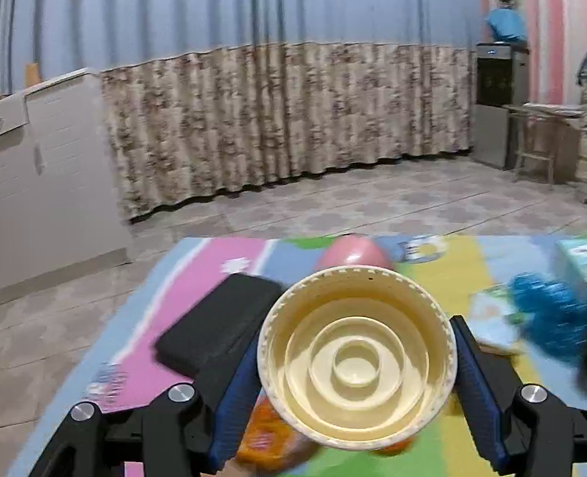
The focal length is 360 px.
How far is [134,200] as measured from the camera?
2.068 m

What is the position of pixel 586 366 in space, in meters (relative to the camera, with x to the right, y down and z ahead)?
(0.243, 0.113, 0.211)

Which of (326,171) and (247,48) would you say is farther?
(326,171)

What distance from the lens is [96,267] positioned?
61.99 inches

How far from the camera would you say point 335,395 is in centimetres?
9.8

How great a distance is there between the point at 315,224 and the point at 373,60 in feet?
4.624

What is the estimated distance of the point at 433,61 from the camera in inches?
95.06

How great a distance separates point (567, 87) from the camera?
6.236 feet

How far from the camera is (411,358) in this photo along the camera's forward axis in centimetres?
10.3

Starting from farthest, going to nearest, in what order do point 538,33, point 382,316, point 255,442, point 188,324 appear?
point 538,33, point 188,324, point 255,442, point 382,316

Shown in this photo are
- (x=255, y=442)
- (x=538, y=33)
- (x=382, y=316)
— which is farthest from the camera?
(x=538, y=33)

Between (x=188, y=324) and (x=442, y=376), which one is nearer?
(x=442, y=376)

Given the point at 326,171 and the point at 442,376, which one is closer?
the point at 442,376

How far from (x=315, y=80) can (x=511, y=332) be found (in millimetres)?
2284

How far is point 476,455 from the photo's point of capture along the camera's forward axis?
0.620 ft

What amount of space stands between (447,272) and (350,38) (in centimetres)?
232.9

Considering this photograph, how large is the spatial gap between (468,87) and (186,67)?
2247 mm

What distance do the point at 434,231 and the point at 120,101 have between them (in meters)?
1.884

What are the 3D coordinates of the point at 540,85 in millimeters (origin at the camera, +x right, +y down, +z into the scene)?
(1907, -1249, 2138)

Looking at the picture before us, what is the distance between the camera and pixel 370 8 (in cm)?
214.2

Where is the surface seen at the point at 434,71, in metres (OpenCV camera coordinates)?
(1.079, -1.350, 2.451)

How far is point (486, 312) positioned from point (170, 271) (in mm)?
388

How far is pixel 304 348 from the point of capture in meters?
0.109
